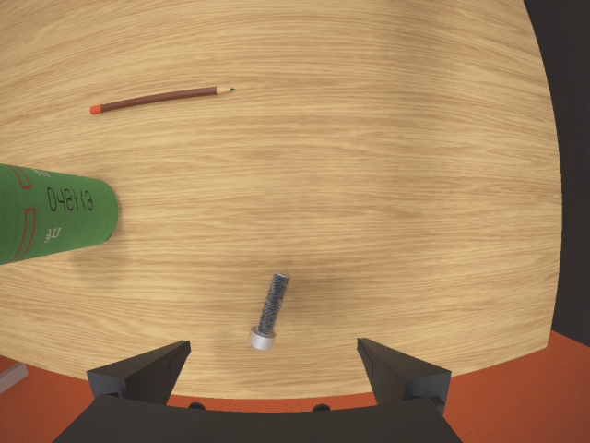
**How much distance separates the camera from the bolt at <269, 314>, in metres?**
0.20m.

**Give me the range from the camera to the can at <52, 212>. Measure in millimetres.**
127mm.

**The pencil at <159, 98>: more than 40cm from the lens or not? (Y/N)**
N.

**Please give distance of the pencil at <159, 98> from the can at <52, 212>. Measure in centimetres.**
12cm.

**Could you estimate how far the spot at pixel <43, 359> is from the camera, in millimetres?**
209mm.

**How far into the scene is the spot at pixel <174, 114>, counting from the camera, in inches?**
8in.

